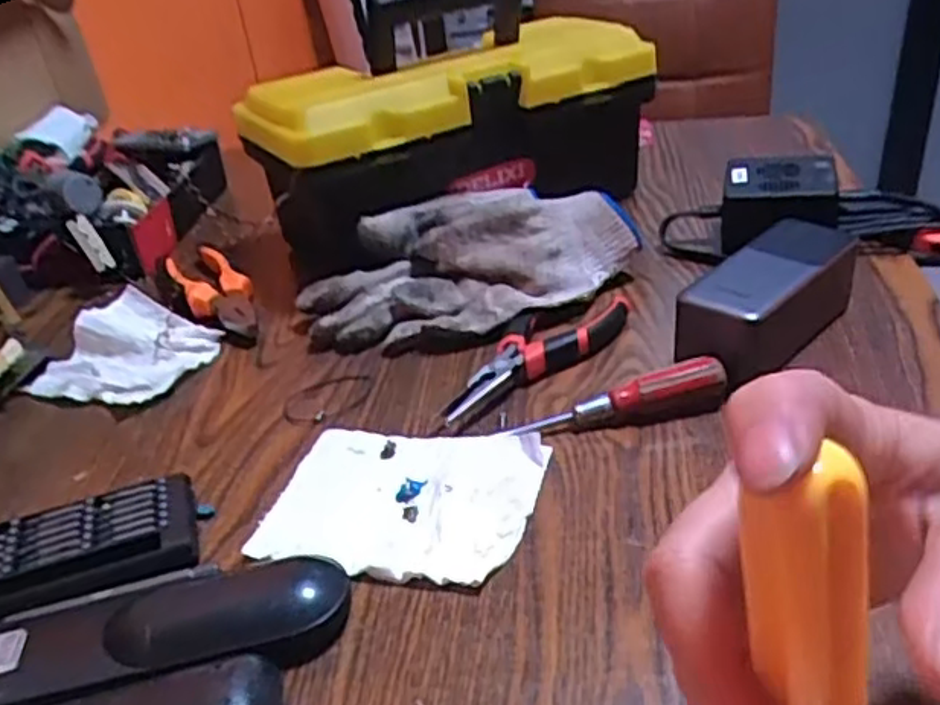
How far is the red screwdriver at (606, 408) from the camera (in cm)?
45.9
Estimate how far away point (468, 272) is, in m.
0.54
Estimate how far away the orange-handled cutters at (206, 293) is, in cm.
60.5
